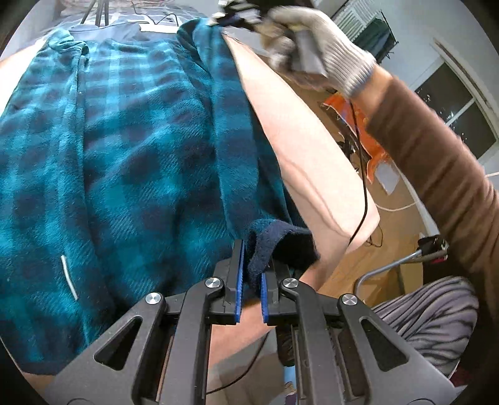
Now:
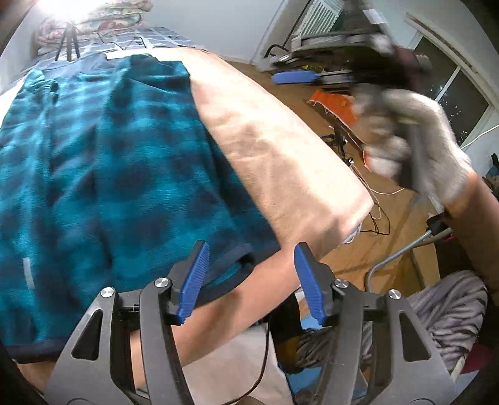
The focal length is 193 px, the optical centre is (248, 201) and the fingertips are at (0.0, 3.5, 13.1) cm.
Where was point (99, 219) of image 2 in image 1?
[154, 211]
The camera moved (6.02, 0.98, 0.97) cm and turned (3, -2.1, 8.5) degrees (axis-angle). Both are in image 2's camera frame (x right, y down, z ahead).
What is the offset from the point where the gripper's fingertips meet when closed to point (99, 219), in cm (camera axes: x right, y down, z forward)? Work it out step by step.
Match in image 1: (154, 211)
Lens distortion: too large to triangulate
Depth by eye ≈ 12.7 cm
Right of the camera ≈ -12.6 cm
Down from the camera ≈ 1.6 cm
From the fingertips = (right, down, depth) - fingertips = (-12.6, 1.6, 12.7) - (0.0, 3.5, 13.1) = (-12.6, -1.9, -0.4) cm
Would closing now pinch that exact spot? no
